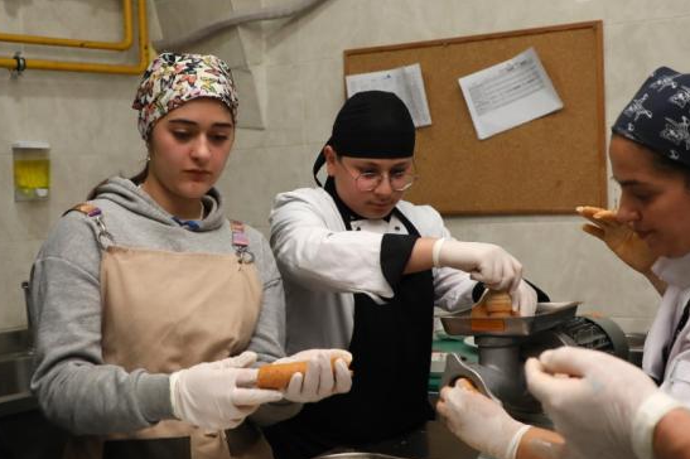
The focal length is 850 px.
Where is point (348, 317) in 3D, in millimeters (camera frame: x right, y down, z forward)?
(9, 251, 2431)

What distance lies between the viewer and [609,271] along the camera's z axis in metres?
3.43

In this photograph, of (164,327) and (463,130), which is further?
(463,130)

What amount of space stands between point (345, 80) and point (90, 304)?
7.88ft

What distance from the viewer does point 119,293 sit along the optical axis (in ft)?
5.99

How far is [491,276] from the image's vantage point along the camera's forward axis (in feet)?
7.02

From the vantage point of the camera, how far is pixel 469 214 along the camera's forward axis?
371 centimetres

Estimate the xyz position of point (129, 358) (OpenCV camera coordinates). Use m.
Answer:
(-0.48, 0.29, 1.85)

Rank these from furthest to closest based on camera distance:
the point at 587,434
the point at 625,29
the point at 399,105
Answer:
the point at 625,29
the point at 399,105
the point at 587,434

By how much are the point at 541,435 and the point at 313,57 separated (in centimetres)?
281

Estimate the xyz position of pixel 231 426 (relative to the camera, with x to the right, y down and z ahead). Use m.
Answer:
(-0.23, 0.40, 1.69)

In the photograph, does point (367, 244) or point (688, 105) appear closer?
point (688, 105)

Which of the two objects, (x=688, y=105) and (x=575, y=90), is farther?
(x=575, y=90)

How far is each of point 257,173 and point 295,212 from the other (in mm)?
1878

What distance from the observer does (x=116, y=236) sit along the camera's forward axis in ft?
6.17

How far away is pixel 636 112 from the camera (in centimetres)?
168

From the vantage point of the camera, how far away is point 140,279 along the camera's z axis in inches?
72.9

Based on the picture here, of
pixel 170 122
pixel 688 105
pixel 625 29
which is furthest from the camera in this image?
pixel 625 29

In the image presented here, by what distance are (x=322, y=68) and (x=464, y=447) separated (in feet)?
7.67

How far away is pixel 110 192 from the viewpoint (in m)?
1.98

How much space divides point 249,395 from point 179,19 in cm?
296

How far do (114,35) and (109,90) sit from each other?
0.90 feet

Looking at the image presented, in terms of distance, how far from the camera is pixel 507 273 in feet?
7.03
